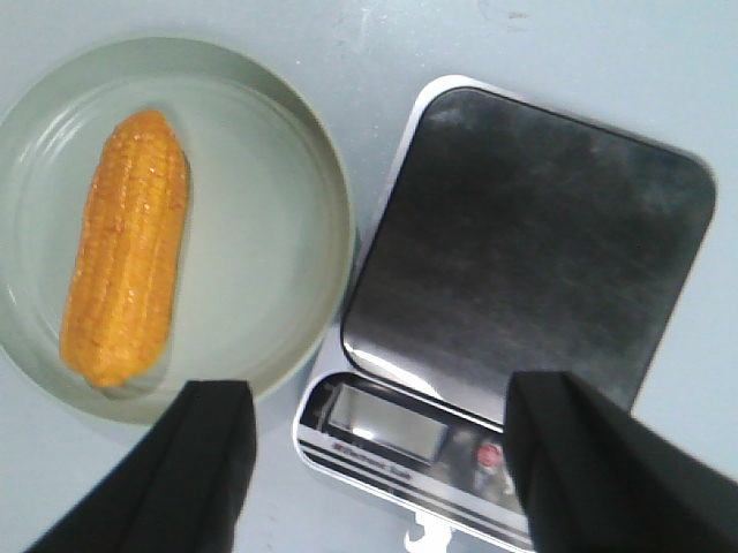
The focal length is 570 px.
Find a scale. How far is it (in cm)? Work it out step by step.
Pixel: (539, 233)
Opposite edges: (427, 511), (579, 118)
Apparent size = sqrt((579 - 427)^2 + (511 - 118)^2) = 421 px
Physical size ≈ 19.5 cm
Depth = focal length * physical size / apparent size = 570 * 19.5 / 421 = 26.4 cm
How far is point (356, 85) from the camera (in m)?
0.30
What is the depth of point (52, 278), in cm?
30.4
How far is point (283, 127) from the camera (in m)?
0.29
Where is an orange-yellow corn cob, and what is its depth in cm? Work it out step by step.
Pixel: (117, 319)
Opposite edges: (104, 384), (157, 111)
Apparent size = sqrt((157 - 104)^2 + (384 - 111)^2) = 278 px
Physical size ≈ 13.3 cm
Depth = focal length * physical size / apparent size = 570 * 13.3 / 278 = 27.3 cm
